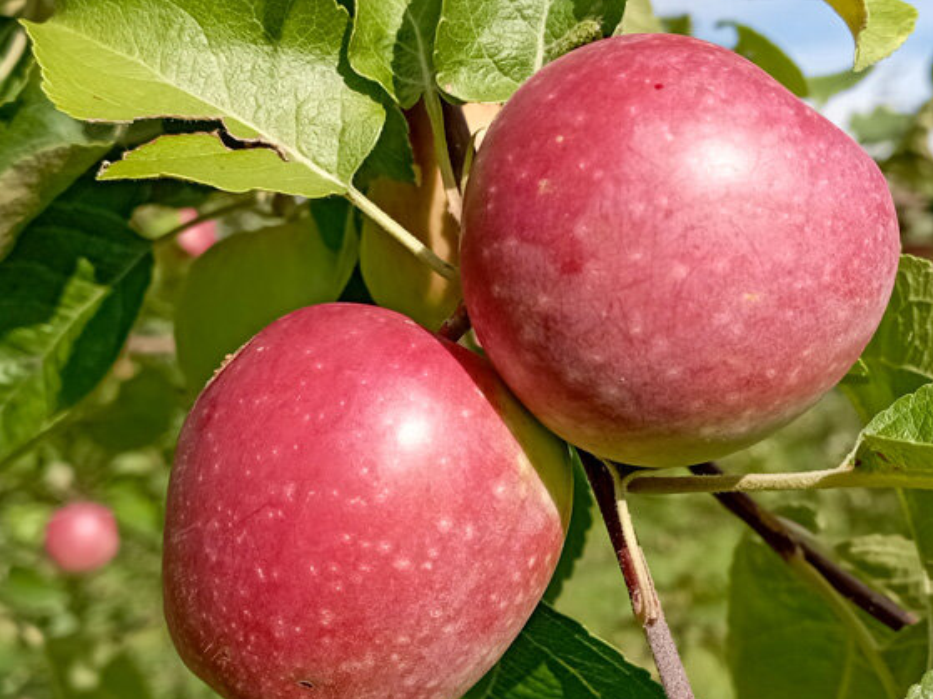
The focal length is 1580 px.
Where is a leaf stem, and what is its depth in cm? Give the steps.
Pixel: (751, 481)
Opposite edges: (625, 484), (893, 484)
Apparent span = 893 − 625 = 268 px
Physical span ≈ 4.2 cm
Depth = focal length × physical span / apparent span = 1580 × 4.2 / 268 = 24.8 cm
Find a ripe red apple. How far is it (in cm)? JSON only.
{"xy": [358, 524], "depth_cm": 22.1}
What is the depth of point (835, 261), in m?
0.221
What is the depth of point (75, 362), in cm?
31.9
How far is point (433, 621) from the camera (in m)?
0.225
